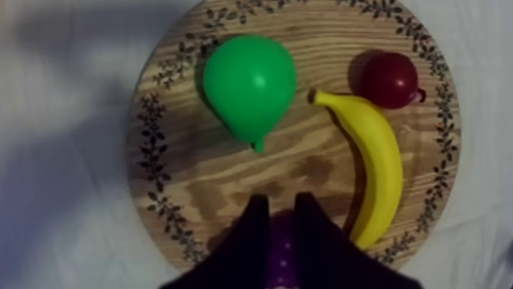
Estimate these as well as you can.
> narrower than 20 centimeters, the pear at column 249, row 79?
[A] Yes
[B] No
A
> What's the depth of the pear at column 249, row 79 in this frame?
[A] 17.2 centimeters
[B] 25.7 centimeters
B
